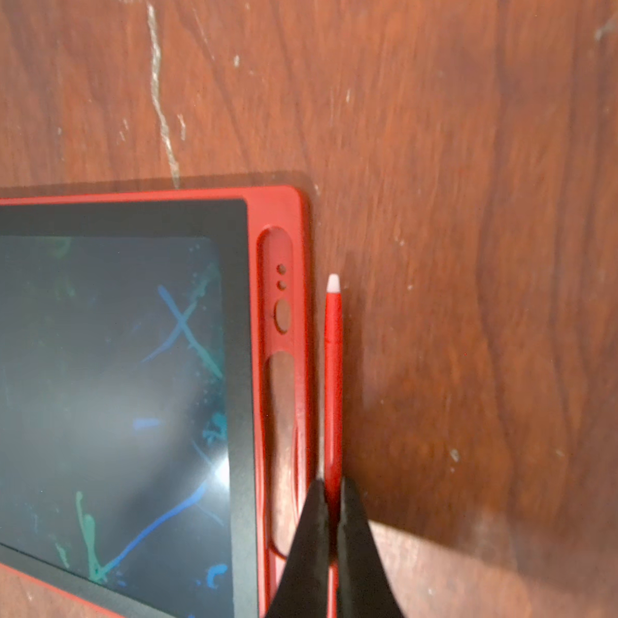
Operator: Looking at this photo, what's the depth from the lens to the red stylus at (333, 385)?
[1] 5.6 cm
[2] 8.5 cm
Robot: 2
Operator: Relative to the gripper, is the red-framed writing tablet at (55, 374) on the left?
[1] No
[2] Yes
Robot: 2
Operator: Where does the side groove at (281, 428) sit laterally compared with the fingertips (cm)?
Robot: left 1.6 cm
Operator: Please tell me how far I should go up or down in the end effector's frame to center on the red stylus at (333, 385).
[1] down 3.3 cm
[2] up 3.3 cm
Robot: 2
